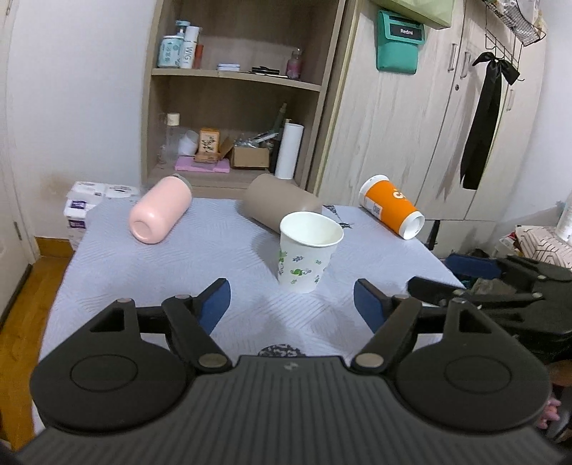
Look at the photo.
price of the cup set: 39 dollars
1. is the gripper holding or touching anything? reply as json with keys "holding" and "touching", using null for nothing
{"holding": null, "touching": null}
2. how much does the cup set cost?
the cup set costs 39 dollars.
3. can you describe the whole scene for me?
a pale table has a pink, a beige-grey and an orange cup tipped over on it, plus a white one with a plant-like pattern near the middle. behind it are wooden shelves with bottles, a white roll and small boxes, next to tall light cabinets with a teal bag and a dark cloth hanging up. black gripper parts fill the bottom of the view, and there's more black equipment on the right.
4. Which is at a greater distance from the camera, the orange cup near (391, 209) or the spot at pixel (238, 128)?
The spot at pixel (238, 128).
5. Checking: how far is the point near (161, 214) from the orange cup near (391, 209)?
Around 39.8 cm.
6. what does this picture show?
a robot gripper's view of a table with a few cups on it, most of them lying on their sides, in front of some wooden shelves and cabinets.
